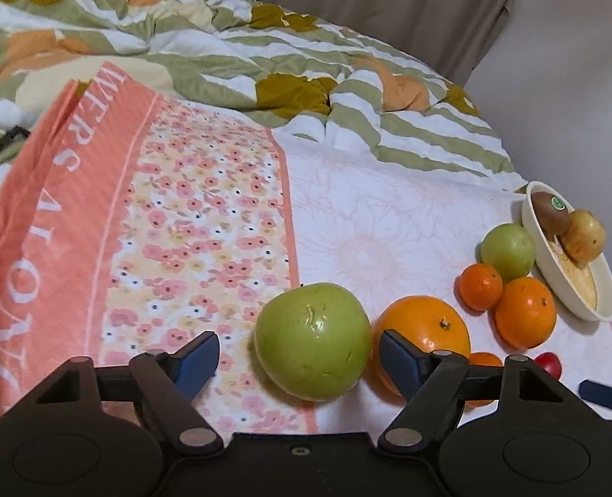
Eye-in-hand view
The orange at pixel (x=423, y=330) and the surface at (x=211, y=369): which is further from the camera?
the orange at pixel (x=423, y=330)
How much distance separates the camera from the large green apple at pixel (x=313, y=341)? I need it in inches.
5.6 inches
Out of the rumpled duvet at pixel (x=208, y=40) and the surface at (x=488, y=331), which is closer in?
the surface at (x=488, y=331)
the depth at the surface at (x=25, y=104)? I need it in inches.
15.4 inches
does the surface at (x=549, y=241) exceed 20 inches in distance from the camera
Answer yes or no.
no
How far into the scene is the surface at (x=10, y=185), counting from the camera? I need it in inches.
5.6 inches
From where this photo was taken, how far away is the surface at (x=135, y=351)? I need it in inches.
6.0 inches
Are the camera and the surface at (x=183, y=220) separated by more than 5 inches? Answer yes or no.
yes
